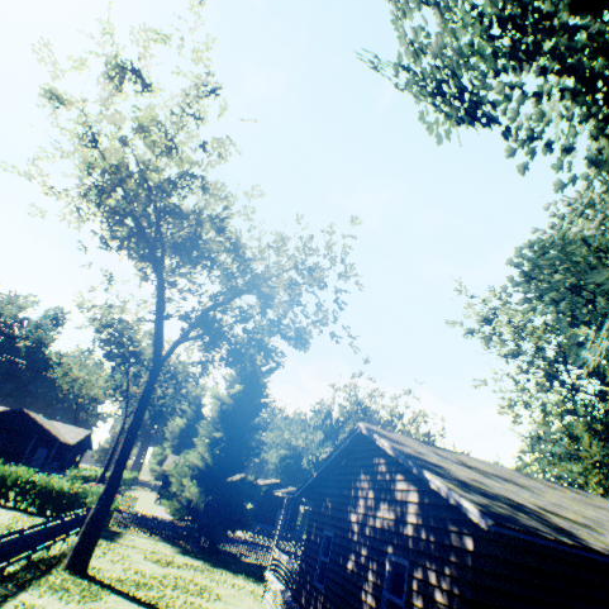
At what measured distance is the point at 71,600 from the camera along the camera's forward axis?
12.3 metres

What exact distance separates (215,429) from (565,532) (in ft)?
86.4

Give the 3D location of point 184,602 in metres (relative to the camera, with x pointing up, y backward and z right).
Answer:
(-10.84, -14.93, -4.34)

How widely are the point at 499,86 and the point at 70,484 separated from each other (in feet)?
106

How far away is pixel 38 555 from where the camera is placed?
53.8 ft

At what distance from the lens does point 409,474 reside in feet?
32.0

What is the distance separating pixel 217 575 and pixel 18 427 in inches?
1557

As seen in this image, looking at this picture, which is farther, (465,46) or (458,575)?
(465,46)

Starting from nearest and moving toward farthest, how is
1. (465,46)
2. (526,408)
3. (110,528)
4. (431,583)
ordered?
1. (431,583)
2. (465,46)
3. (110,528)
4. (526,408)

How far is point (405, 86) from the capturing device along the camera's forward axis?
9.86 m

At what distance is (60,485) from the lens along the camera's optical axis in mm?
26872

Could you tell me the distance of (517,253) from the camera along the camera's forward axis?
12788 mm

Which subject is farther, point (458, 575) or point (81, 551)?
point (81, 551)

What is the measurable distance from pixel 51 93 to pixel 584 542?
79.9ft

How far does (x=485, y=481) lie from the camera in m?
9.03

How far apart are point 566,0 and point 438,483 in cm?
806

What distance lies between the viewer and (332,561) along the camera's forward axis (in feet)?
40.7

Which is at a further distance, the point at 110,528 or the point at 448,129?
the point at 110,528

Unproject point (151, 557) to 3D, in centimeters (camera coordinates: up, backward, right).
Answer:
(-1317, -2139, -790)

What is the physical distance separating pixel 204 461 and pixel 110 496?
13123 mm

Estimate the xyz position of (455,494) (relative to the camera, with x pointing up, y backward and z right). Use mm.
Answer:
(-3289, -6891, 2620)

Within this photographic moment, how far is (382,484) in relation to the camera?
1091cm

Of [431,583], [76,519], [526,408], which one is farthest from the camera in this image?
[526,408]
